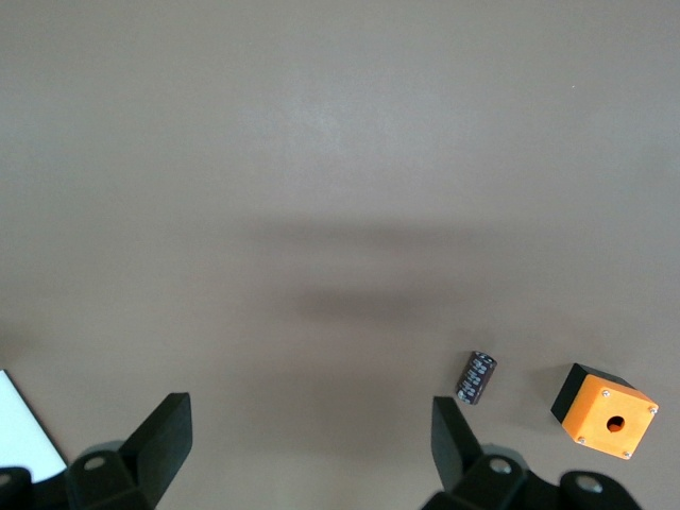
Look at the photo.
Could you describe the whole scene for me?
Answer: A mostly bare, greyish-beige surface is seen from a gripper's camera, with two black jaws reaching in from the bottom edge. Toward the lower right are a small dark cylinder with pale markings and an orange and black block with a round hole and small screws. Part of a bright, pale object shows in the lower left corner.
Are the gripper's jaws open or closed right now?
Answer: Open
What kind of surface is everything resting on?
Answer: A smooth, plain greyish-beige surface
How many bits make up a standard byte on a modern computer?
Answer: Eight bits
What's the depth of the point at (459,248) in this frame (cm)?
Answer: ~50.6cm
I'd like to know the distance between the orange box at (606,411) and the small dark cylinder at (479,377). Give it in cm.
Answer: ~14.7cm
